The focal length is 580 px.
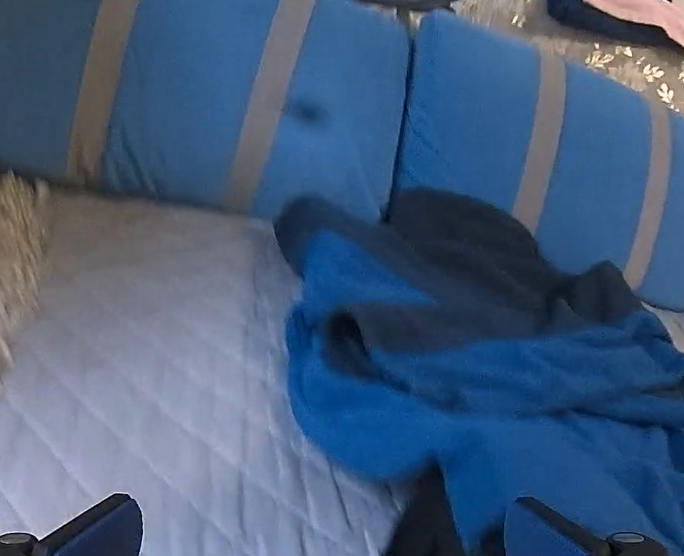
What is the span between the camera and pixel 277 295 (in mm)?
546

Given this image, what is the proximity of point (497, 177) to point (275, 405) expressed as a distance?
47.3 cm

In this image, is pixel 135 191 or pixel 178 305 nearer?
pixel 178 305

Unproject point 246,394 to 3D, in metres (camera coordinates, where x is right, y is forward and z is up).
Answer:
(-0.069, 0.402, -0.084)

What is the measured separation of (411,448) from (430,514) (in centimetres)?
4.3

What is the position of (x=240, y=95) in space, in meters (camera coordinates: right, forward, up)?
(-0.114, 0.630, 0.213)

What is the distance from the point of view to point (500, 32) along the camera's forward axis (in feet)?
2.42

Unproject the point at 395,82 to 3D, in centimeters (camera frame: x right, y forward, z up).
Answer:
(6.9, 70.8, 25.5)

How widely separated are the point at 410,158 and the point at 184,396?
461 millimetres

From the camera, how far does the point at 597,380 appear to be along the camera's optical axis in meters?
0.50

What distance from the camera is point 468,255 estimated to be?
0.67 m

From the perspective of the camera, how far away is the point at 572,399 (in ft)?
1.54

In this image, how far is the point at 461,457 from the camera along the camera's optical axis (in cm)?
32.3

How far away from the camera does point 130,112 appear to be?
1.952 feet

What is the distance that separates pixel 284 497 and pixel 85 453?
126 mm

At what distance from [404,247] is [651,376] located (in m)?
0.30

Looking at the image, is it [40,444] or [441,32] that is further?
[441,32]

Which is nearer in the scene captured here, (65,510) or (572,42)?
(65,510)

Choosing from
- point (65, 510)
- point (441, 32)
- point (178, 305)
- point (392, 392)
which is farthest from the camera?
point (441, 32)

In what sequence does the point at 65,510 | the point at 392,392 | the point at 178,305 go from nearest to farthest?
the point at 65,510 < the point at 392,392 < the point at 178,305

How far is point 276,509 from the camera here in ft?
1.03

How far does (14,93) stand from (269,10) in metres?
0.31

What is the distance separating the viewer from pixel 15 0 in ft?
1.72
